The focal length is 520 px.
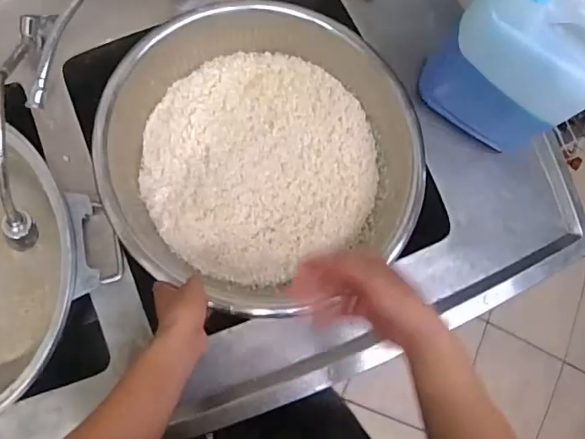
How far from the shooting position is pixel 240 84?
824 millimetres

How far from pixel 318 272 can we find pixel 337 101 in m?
0.395

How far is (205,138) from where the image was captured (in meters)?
0.796

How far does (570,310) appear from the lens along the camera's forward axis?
1725mm

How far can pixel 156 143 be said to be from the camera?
0.790m

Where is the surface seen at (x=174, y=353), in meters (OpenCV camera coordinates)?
(-0.127, 0.147, 0.549)

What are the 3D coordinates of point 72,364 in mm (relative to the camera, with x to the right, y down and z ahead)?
(-288, 195, 628)

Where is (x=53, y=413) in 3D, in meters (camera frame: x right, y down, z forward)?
(-0.299, 0.253, 0.585)

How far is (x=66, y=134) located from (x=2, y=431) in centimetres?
42.5

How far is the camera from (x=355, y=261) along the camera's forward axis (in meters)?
0.493

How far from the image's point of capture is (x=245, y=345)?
661mm

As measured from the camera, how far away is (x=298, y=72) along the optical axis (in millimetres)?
839

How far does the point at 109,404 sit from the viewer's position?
468mm

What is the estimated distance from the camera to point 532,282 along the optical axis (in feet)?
2.606
